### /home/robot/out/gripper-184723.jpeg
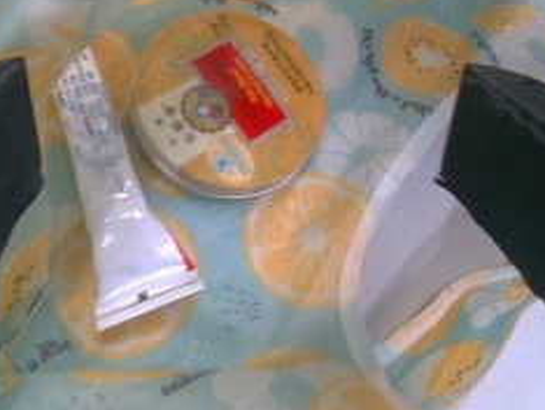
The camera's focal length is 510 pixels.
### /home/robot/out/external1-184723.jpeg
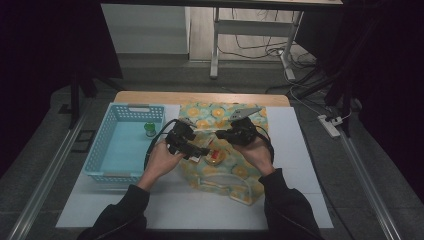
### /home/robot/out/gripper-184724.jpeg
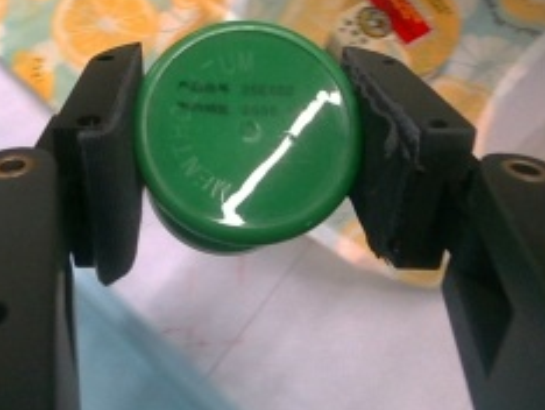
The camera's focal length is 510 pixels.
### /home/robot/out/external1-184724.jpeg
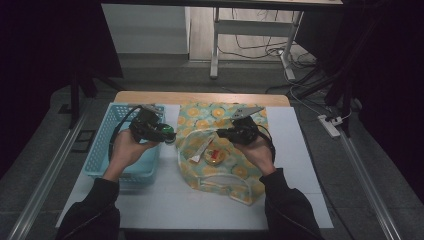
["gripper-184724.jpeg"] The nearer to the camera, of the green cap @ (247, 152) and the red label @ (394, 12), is the green cap.
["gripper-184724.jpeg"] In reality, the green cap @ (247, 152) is 35 millimetres wide.
